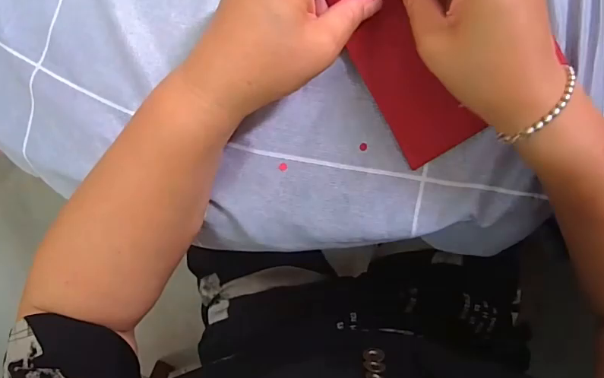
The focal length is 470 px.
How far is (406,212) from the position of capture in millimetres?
310

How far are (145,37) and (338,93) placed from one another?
0.480ft

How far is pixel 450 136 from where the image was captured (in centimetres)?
30.1

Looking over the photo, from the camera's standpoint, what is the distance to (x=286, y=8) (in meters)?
0.220

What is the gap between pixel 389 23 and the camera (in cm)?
28.6

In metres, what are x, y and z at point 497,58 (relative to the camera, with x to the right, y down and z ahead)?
(0.098, -0.063, 0.213)

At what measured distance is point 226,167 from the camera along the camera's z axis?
0.312 meters

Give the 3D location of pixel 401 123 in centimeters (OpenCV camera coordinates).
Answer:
(6.5, -4.2, 30.1)

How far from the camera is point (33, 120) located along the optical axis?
1.077 ft

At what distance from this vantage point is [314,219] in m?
0.311

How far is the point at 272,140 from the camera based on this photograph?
0.308 meters

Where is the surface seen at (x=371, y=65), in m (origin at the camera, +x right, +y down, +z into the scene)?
(0.046, -0.080, 0.296)

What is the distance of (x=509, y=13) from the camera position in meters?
0.200
